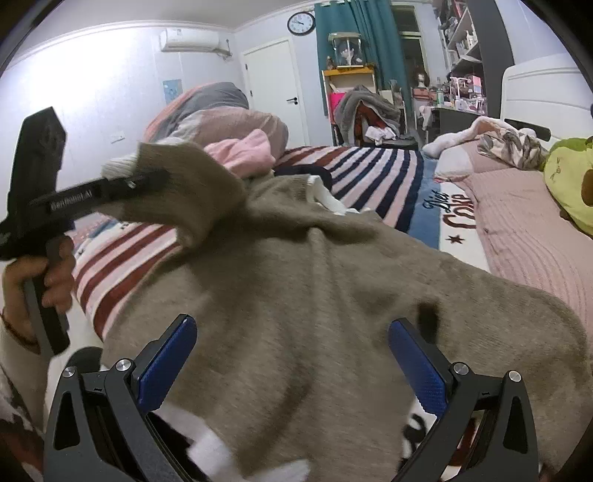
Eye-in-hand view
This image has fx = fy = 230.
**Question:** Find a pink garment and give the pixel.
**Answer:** (245, 152)

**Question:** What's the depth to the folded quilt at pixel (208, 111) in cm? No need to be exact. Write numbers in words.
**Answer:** sixty-seven centimetres

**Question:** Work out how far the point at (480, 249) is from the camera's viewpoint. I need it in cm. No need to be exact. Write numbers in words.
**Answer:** thirty-one centimetres

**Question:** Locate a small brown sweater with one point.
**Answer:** (315, 297)

